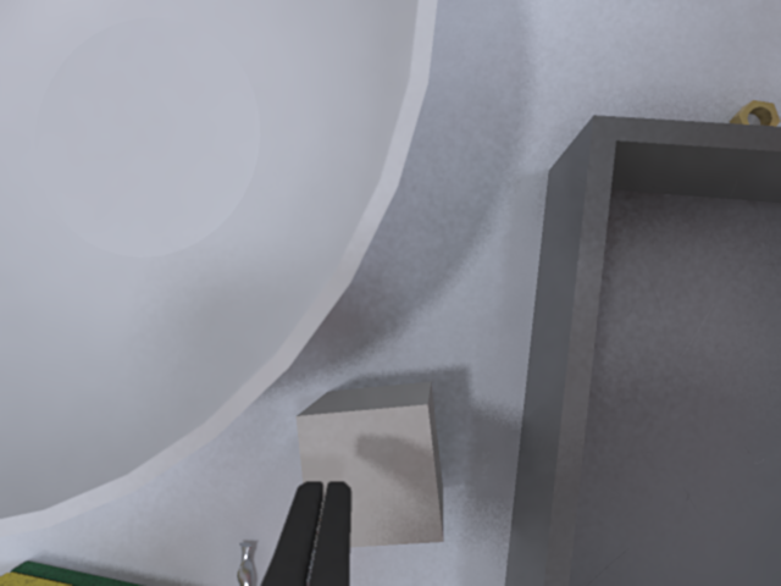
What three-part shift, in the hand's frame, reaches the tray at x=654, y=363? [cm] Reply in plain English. To touch the tray at x=654, y=363, the robot must shift its gripper 9.0 centimeters to the right, 0.6 centimeters up and 4.6 centimeters forward.
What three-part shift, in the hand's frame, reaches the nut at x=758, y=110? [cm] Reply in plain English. To touch the nut at x=758, y=110, the robot must shift its gripper 11.9 centimeters to the right, 7.7 centimeters up and 6.5 centimeters forward.
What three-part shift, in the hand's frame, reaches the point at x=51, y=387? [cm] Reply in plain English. To touch the point at x=51, y=387, the robot must shift its gripper 7.7 centimeters to the left, 0.5 centimeters up and 3.4 centimeters forward.
